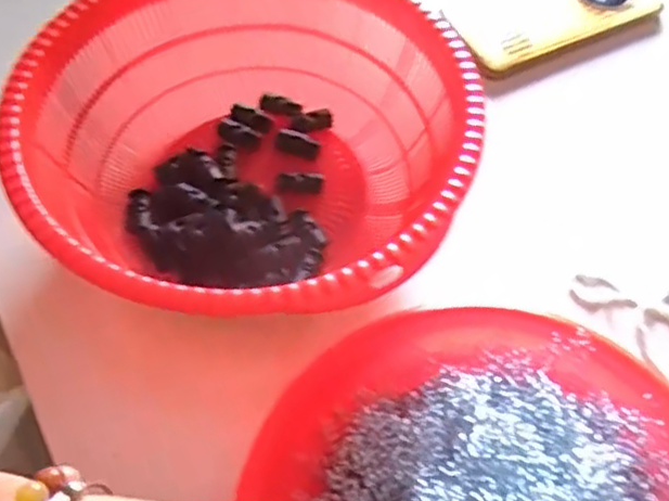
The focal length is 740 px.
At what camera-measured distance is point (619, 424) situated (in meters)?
0.356

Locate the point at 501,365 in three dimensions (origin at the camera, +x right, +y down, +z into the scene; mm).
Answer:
(84, 58, 372)

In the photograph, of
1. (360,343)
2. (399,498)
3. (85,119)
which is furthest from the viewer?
(85,119)

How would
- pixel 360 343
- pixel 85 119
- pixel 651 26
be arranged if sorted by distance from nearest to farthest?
pixel 360 343 < pixel 85 119 < pixel 651 26

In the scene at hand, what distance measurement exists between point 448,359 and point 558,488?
0.297 ft

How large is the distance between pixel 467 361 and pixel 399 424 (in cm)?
5.2

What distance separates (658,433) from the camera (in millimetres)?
355

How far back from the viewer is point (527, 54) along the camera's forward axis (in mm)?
508

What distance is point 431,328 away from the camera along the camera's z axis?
1.238 feet

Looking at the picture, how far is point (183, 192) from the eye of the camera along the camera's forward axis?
411 mm

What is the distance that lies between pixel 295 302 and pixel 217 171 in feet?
0.466

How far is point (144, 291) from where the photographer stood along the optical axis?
31.0cm

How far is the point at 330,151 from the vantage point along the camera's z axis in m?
0.452

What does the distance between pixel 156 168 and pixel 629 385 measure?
283mm

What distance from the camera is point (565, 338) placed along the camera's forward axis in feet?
1.224

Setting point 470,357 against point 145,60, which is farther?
point 145,60

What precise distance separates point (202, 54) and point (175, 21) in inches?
1.06

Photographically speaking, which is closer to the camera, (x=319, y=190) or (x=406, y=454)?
(x=406, y=454)

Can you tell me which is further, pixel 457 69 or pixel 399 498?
pixel 457 69

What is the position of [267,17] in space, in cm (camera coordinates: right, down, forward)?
(-4.2, -14.4, 45.5)

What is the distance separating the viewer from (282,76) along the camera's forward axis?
46.9cm

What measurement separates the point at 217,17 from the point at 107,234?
0.486 ft

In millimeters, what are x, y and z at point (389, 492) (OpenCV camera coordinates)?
(25, 107, 334)
